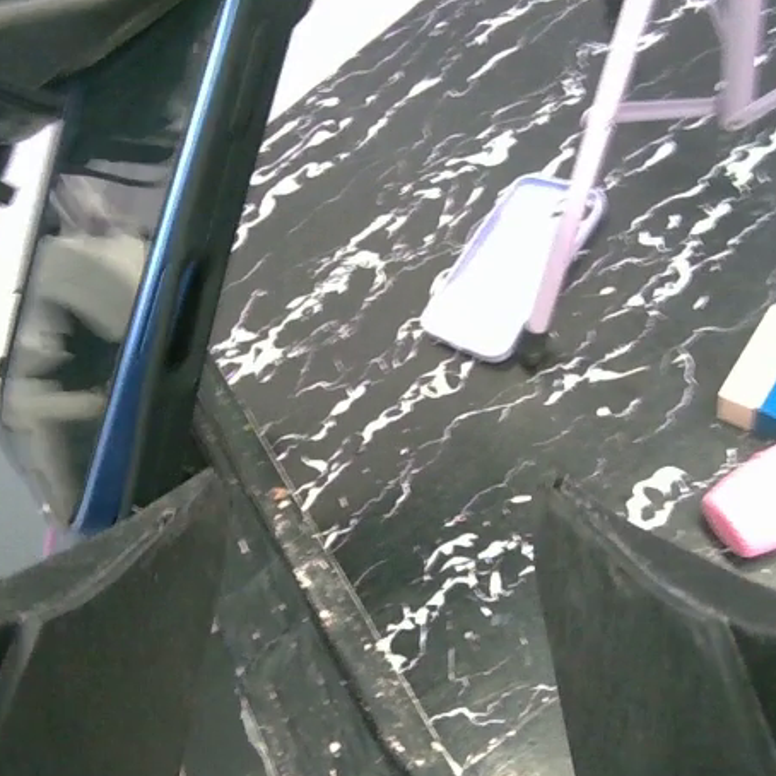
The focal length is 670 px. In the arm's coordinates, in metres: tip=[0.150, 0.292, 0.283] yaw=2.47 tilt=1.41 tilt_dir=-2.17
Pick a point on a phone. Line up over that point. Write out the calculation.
Phone: at (166, 118)
Going straight down, the gripper lands at: (572, 667)
Gap right in the image ≈ -0.014 m
Gap up in the image ≈ 0.048 m
Image right, in the arm's axes = (cos(yaw), sin(yaw)) = (cos(2.47), sin(2.47)) = (-0.783, 0.622)
Image up, in the arm's axes = (-sin(yaw), cos(yaw)) = (-0.622, -0.783)
Move = gap right × image right + gap up × image up = -0.014 × (-0.783, 0.622) + 0.048 × (-0.622, -0.783) = (-0.019, -0.046) m
Goal = tip + move = (0.150, 0.292) + (-0.019, -0.046) = (0.131, 0.246) m
Length of the move = √((-0.019)² + (-0.046)²) = 0.050 m
Lined up before the move (within 0.02 m)? 0.050 ≥ 0.02, so no
